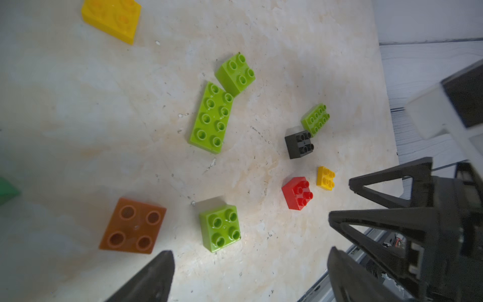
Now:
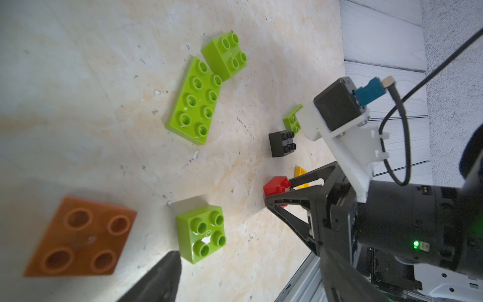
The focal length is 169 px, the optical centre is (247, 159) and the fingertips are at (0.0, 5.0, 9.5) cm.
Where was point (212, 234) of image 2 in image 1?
[228, 229]
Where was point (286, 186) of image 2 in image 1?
[303, 187]
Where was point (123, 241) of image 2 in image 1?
[157, 230]
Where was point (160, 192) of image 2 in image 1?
[186, 194]
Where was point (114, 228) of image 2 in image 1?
[150, 220]
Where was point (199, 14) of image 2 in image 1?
[212, 45]
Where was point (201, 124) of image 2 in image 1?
[215, 137]
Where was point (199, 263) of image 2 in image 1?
[219, 253]
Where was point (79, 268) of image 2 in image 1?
[129, 246]
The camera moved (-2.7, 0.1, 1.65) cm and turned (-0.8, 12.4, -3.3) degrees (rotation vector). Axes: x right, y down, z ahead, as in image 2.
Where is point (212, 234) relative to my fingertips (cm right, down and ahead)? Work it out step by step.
Match in image 1: (228, 229)
Lens distortion: small
Corrected for the turn = (228, 229) rotated by (0.8, -12.4, 3.3) degrees = (185, 227)
Disparity in x = 185 - 212 = -27 px
Pixels from centre = 185 - 247 = -62 px
Depth = (focal length * move right - pixels from centre * move ahead) / disparity = (169 * (-2.7) - (-62) * 1.65) / (-27) = (-456.3 - (-102.3)) / (-27) = -354 / (-27) = 13.1 cm
Right of the camera ~ -2.7 cm
Down from the camera ~ 5.4 cm
From the fingertips = (right, down, depth) - fingertips = (-2.7, 5.4, 13.1) - (0.0, 5.0, 9.5) = (-2.7, 0.4, 3.6) cm
Would closing now pinch that exact spot? no
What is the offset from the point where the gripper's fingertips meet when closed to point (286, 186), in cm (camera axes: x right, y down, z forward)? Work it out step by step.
Match in image 1: (303, 187)
Lens distortion: small
Corrected for the turn = (303, 187) rotated by (0.8, -12.4, 3.3) degrees = (263, 185)
Disparity in x = 263 - 286 = -23 px
Pixels from centre = 263 - 247 = 16 px
Depth = (focal length * move right - pixels from centre * move ahead) / disparity = (169 * (-2.7) - 16 * 1.65) / (-23) = (-456.3 - 26.4) / (-23) = -482.7 / (-23) = 21.0 cm
Right of the camera ~ 4.8 cm
Down from the camera ~ 3.1 cm
From the fingertips = (right, down, depth) - fingertips = (4.8, 3.1, 21.0) - (0.0, 5.0, 9.5) = (4.8, -1.9, 11.5) cm
Would closing now pinch that exact spot? no
